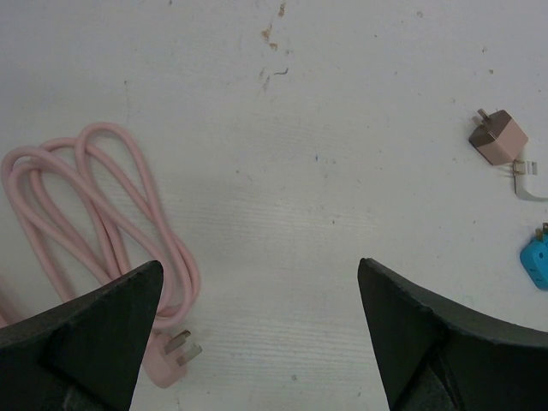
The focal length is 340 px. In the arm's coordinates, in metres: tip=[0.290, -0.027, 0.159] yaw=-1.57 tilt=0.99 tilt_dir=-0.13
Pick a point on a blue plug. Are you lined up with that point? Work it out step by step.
Blue plug: at (533, 256)
Going straight down, the gripper lands at: (232, 258)
Gap right in the picture: about 0.317 m
Gap up in the picture: about 0.004 m
Picture right, in the arm's axes = (cos(yaw), sin(yaw)) = (cos(-1.57), sin(-1.57)) = (0.001, -1.000)
Picture up, in the arm's axes = (-sin(yaw), cos(yaw)) = (1.000, 0.001)
Move = gap right * picture right + gap up * picture up = 0.317 * (0.001, -1.000) + 0.004 * (1.000, 0.001) = (0.004, -0.317) m
New position = tip + move = (0.290, -0.027) + (0.004, -0.317) = (0.294, -0.344) m
Length of the move = sqrt(0.004^2 + (-0.317)^2) = 0.317 m
Lined up (within 0.02 m)? 0.317 >= 0.02, so no
